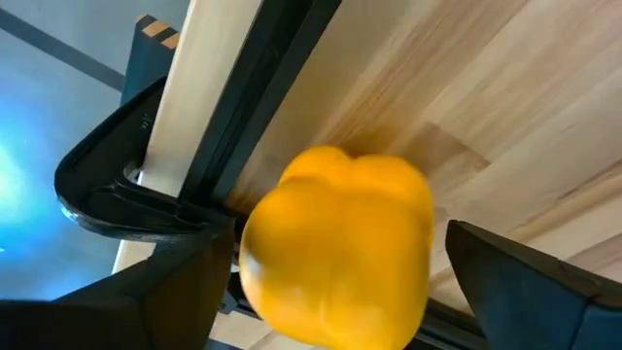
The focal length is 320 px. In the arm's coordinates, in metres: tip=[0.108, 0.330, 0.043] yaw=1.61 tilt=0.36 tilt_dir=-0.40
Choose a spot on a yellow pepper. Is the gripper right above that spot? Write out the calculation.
Yellow pepper: pixel (335, 248)
Spot straight below the gripper: (342, 232)
Gap right in the picture ≈ -0.001 m
Gap up in the picture ≈ 0.006 m, after correcting for the viewing angle (in raw pixels, the point is below the landing spot)
Picture right, in the arm's axes = (cos(yaw), sin(yaw)) = (cos(1.61), sin(1.61)) = (-0.039, 0.999)
Picture up, in the arm's axes = (-sin(yaw), cos(yaw)) = (-0.999, -0.039)
Move = gap right × picture right + gap up × picture up = -0.001 × (-0.039, 0.999) + 0.006 × (-0.999, -0.039) = (-0.006, -0.001) m
Target = tip + move = (0.108, 0.330) + (-0.006, -0.001) = (0.102, 0.329) m
Distance to move = √((-0.006)² + (-0.001)²) = 0.006 m
Lined up (within 0.02 m)? 0.006 < 0.02, so yes
